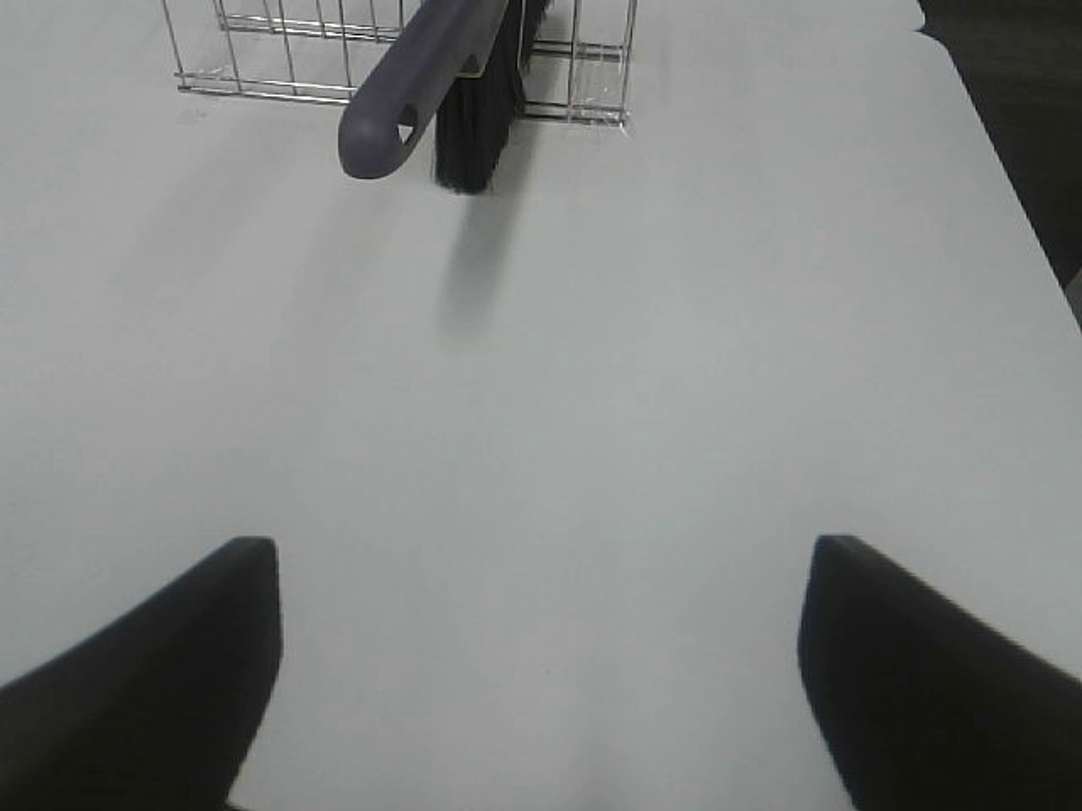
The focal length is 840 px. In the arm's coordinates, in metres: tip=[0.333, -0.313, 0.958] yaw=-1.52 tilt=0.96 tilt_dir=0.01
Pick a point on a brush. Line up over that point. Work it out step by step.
Brush: pixel (425, 87)
Going straight down, the gripper lands: below the image
Error right in the image ≈ -0.042 m
Error up in the image ≈ 0.303 m
Image right, in the arm's axes = (cos(yaw), sin(yaw)) = (cos(-1.52), sin(-1.52)) = (0.051, -0.999)
Image up, in the arm's axes = (-sin(yaw), cos(yaw)) = (0.999, 0.051)
Move = error right · image right + error up · image up = -0.042 · (0.051, -0.999) + 0.303 · (0.999, 0.051) = (0.301, 0.057) m
Goal = tip + move = (0.333, -0.313) + (0.301, 0.057) = (0.634, -0.256) m
Length of the move = √(0.301² + 0.057²) = 0.306 m
Lined up already (within 0.02 m)? 0.306 ≥ 0.02, so no
